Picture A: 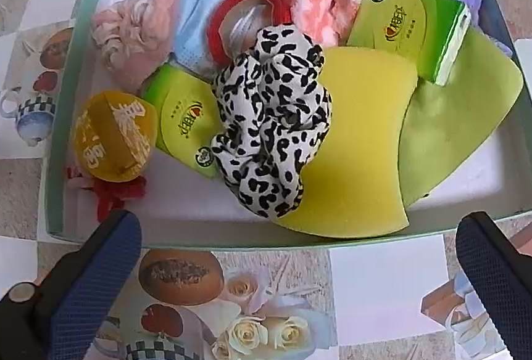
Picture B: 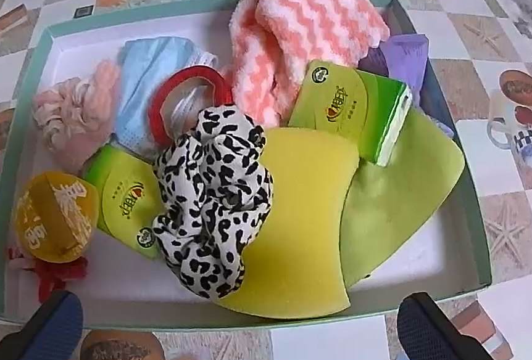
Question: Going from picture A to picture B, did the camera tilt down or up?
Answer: up

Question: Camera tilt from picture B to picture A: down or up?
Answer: down

